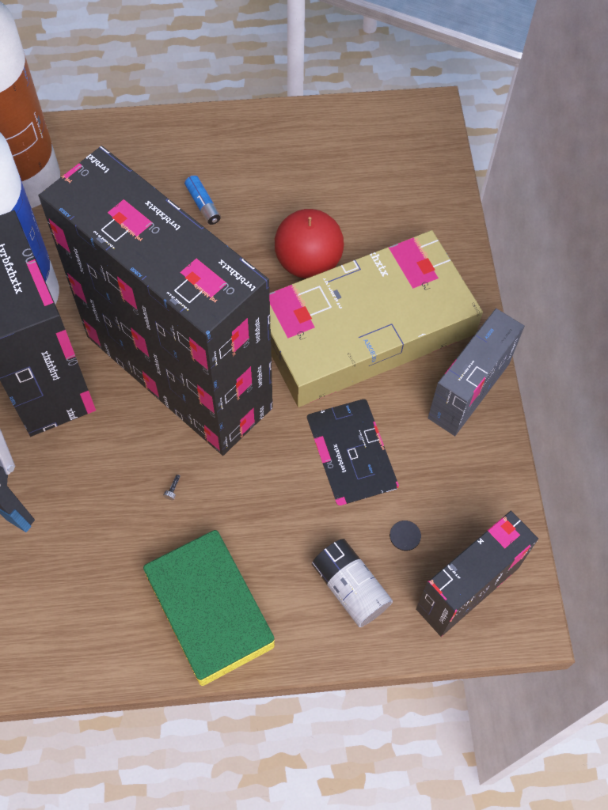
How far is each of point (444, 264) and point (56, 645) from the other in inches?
17.69

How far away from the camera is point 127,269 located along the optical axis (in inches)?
28.19

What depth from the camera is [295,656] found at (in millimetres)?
808

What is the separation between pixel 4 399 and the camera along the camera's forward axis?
89.9 centimetres

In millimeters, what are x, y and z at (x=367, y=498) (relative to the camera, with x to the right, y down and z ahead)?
(52, 77, 864)

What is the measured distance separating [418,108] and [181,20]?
1319mm

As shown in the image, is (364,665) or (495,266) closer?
(364,665)

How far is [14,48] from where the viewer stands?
2.749ft

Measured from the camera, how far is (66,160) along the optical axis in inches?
39.74

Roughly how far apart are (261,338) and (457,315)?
0.666 feet

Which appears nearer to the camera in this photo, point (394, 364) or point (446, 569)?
point (446, 569)

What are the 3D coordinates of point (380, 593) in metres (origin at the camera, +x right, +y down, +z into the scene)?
(0.058, 0.143, 0.799)

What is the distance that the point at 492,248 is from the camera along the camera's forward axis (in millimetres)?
1222

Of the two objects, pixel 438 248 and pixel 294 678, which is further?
pixel 438 248

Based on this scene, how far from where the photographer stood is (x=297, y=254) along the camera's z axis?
91.2cm

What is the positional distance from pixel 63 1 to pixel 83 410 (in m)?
1.62

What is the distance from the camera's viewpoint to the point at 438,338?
905 millimetres

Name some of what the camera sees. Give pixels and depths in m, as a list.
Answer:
- box (165, 297): 0.706 m
- bolt (170, 492): 0.854 m
